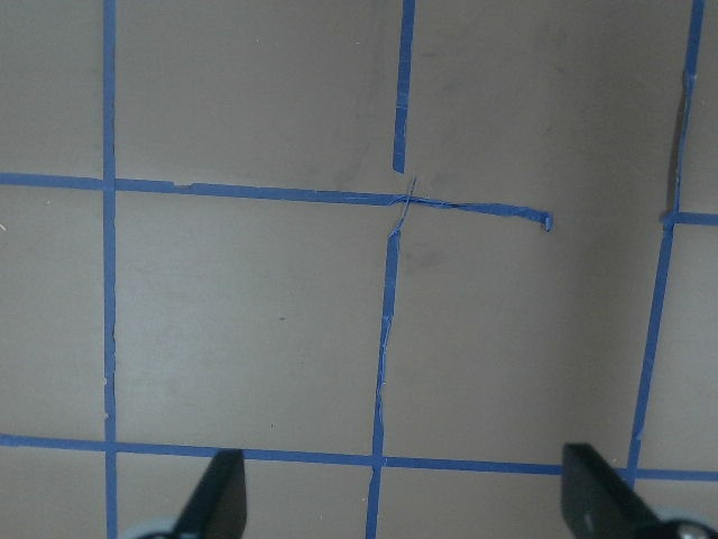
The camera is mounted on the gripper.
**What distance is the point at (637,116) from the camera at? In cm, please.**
43.2 centimetres

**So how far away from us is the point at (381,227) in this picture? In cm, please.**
44.5 centimetres

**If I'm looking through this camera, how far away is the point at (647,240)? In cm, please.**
44.9 centimetres

